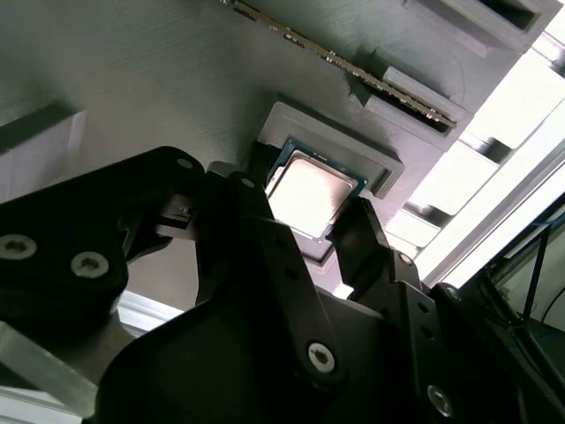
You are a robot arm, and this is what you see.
For this image, determine the depth of the point at x=321, y=167. (in millimeters)

139 mm.

In this picture, how far from the camera is the point at x=81, y=283? (in millimeters)

61 mm.

What depth does the camera see the point at x=321, y=30 at? (in millimeters)

125 mm.

Need depth of the point at x=282, y=186 from the camera. (in millimeters)

143 mm.

From this vantage point, how far off is the point at x=379, y=55? (in millimeters)

128 mm.

How far does the camera sit from the point at x=531, y=95? (in millimeters)

142 mm.

